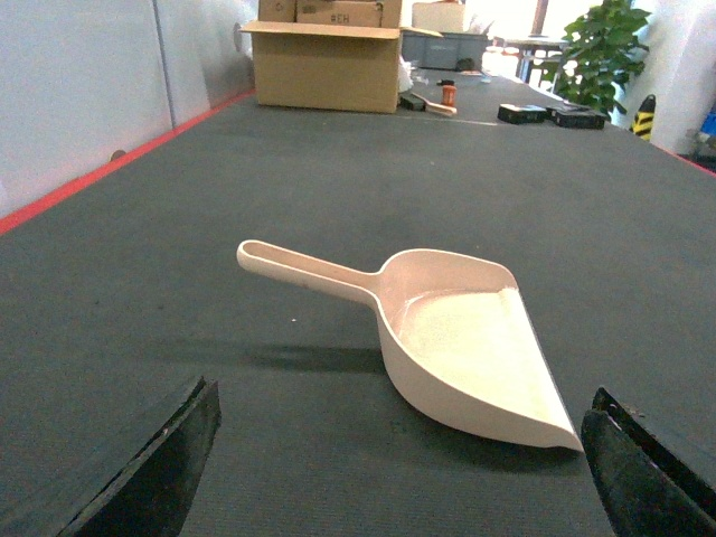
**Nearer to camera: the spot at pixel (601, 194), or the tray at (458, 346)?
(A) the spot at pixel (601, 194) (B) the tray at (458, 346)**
(B)

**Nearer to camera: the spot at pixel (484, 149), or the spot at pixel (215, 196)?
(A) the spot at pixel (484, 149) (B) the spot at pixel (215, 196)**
(B)

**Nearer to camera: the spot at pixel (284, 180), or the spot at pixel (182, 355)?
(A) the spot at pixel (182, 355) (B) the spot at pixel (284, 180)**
(A)

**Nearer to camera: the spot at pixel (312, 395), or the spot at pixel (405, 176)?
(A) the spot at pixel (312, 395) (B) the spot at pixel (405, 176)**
(A)

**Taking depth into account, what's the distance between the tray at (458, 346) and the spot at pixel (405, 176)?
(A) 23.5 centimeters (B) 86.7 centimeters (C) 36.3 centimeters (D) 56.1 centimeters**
(D)

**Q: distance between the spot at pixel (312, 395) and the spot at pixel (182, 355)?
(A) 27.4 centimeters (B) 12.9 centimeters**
(B)

